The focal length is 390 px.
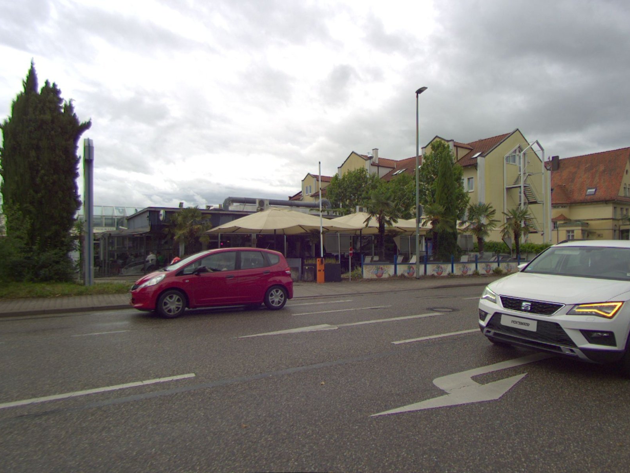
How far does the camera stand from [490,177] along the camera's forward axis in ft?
139

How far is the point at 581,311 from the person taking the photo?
466 cm

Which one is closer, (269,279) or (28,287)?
(269,279)

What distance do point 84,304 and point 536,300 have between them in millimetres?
9461

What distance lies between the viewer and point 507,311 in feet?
17.2

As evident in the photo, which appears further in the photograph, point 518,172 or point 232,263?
point 518,172

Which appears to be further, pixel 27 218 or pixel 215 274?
pixel 27 218

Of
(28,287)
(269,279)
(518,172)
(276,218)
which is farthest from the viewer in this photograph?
(518,172)

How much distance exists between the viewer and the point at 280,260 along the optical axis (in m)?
9.62

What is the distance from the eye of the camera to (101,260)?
2528 centimetres

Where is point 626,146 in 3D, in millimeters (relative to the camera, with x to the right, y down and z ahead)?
(46999, -13013, 60961)

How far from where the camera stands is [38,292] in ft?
34.2

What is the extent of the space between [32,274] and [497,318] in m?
13.1

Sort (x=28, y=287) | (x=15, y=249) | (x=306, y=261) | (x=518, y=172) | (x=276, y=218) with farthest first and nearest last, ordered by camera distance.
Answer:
1. (x=518, y=172)
2. (x=276, y=218)
3. (x=306, y=261)
4. (x=15, y=249)
5. (x=28, y=287)

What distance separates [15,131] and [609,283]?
52.2ft

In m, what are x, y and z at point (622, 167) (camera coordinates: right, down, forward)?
(46.76, -10.06, 61.45)

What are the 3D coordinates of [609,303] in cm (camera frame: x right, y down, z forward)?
(349, 76, 476)

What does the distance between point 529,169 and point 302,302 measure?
43521 millimetres

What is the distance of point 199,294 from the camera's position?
854cm

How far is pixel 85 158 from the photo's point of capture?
12.3 metres

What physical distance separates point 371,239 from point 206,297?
25326mm

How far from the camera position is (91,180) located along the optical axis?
1238 centimetres

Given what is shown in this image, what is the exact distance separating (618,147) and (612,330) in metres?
72.7
